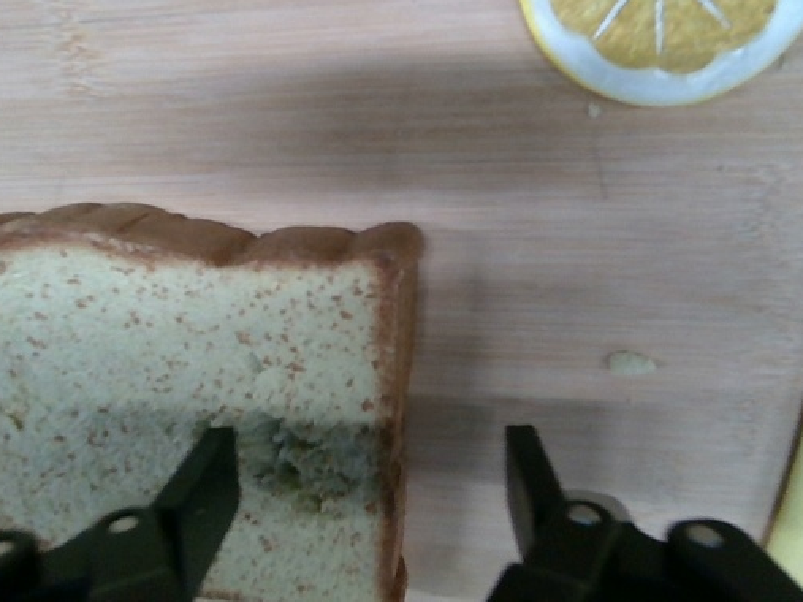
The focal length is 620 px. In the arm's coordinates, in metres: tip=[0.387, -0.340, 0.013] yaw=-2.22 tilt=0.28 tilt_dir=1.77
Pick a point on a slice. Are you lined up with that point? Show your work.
Slice: pixel (140, 349)
Spot straight below the gripper: (371, 447)
Error right in the image ≈ -0.056 m
Error up in the image ≈ 0.031 m
Image right, in the arm's axes = (cos(yaw), sin(yaw)) = (cos(-2.22), sin(-2.22)) = (-0.605, -0.797)
Image up, in the arm's axes = (-sin(yaw), cos(yaw)) = (0.797, -0.605)
Move = error right * image right + error up * image up = -0.056 * (-0.605, -0.797) + 0.031 * (0.797, -0.605) = (0.059, 0.026) m
New position = tip + move = (0.387, -0.340) + (0.059, 0.026) = (0.446, -0.314) m
Length of the move = sqrt(0.059^2 + 0.026^2) = 0.064 m
Lined up (within 0.02 m)? 0.064 >= 0.02, so no
